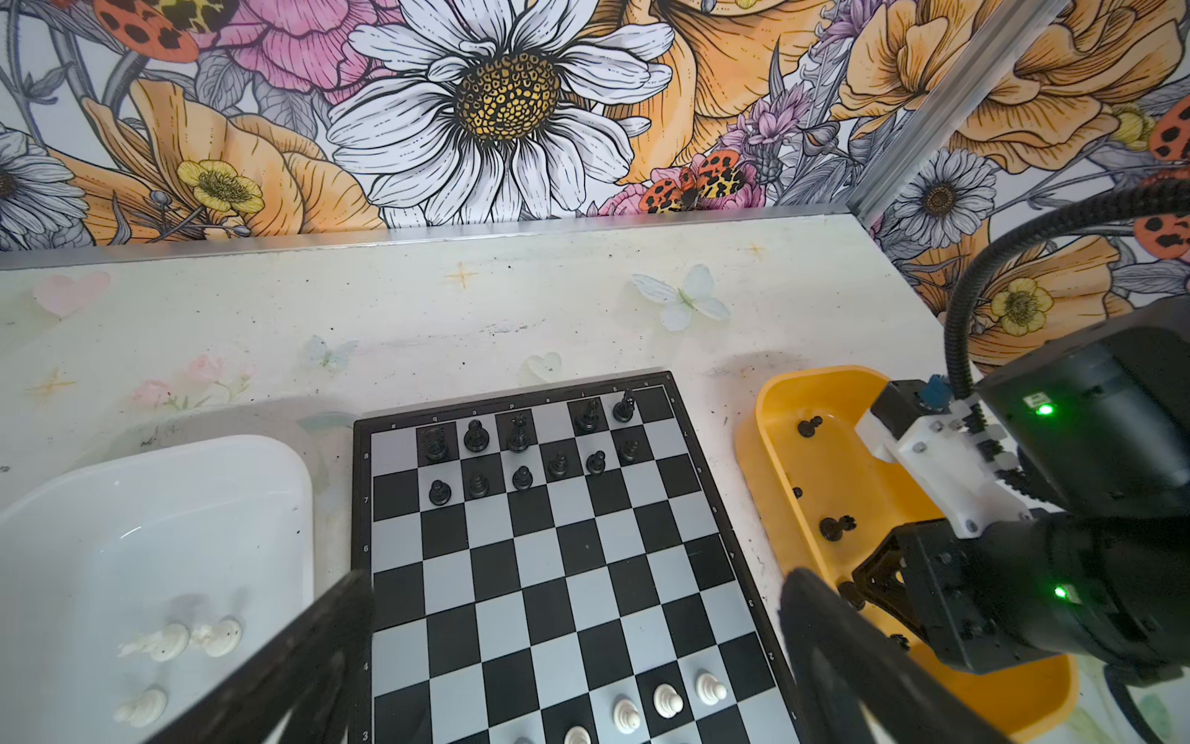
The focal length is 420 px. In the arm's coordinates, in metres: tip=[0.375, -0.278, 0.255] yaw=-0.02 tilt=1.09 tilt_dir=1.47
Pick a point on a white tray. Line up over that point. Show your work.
White tray: at (162, 515)
Where the gripper would land: (522, 652)
Error right in the image ~ -0.250 m
Error up in the image ~ 0.073 m
Image right, in the arm's axes = (cos(yaw), sin(yaw)) = (cos(-0.02), sin(-0.02)) = (1.000, -0.020)
Image up, in the arm's axes = (-sin(yaw), cos(yaw)) = (0.020, 1.000)
Move = error right * image right + error up * image up = -0.250 * (1.000, -0.020) + 0.073 * (0.020, 1.000) = (-0.249, 0.078) m
Goal = tip + move = (0.375, -0.278) + (-0.249, 0.078) = (0.126, -0.200) m
Distance to move = sqrt((-0.249)**2 + 0.078**2) = 0.261 m
Lined up before moving (within 0.02 m)? 0.261 >= 0.02, so no
